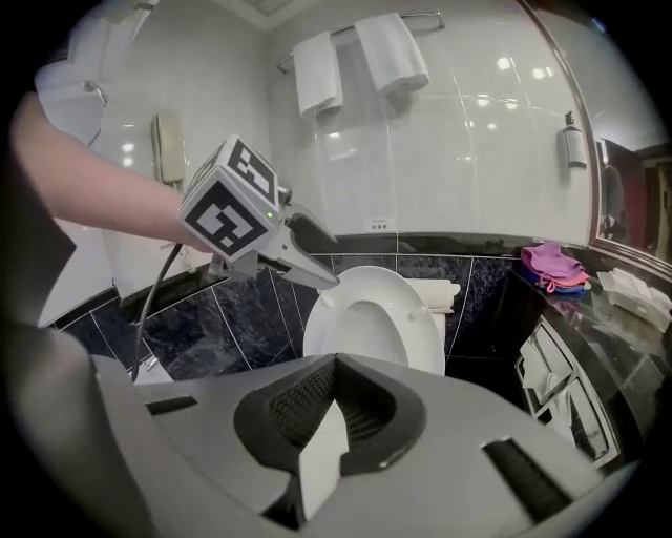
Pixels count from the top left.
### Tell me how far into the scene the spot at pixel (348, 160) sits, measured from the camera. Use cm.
About 43.0 centimetres

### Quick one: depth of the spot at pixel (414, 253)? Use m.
About 0.452 metres

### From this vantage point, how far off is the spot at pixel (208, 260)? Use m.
About 0.381 metres

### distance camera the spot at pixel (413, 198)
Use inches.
About 15.7 inches

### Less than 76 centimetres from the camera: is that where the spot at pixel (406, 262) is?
Yes

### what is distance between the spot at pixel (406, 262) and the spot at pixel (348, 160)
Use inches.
About 14.4 inches

